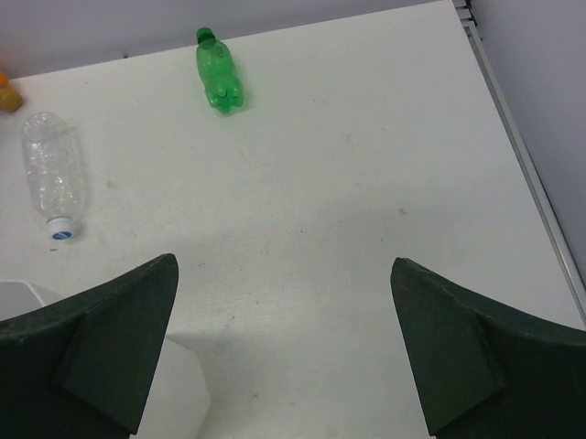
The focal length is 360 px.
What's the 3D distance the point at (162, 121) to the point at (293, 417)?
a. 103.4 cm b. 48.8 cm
b. 48.8 cm
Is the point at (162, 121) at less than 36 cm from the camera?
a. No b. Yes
a. No
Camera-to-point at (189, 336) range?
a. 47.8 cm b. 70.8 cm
a. 47.8 cm
